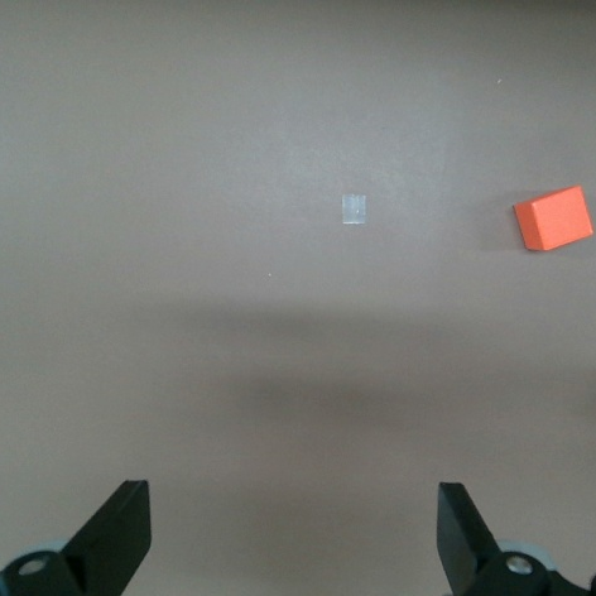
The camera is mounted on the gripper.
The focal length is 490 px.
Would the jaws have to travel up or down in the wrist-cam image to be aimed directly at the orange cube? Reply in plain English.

Camera frame says up.

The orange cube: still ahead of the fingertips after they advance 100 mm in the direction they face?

yes

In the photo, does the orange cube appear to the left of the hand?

no

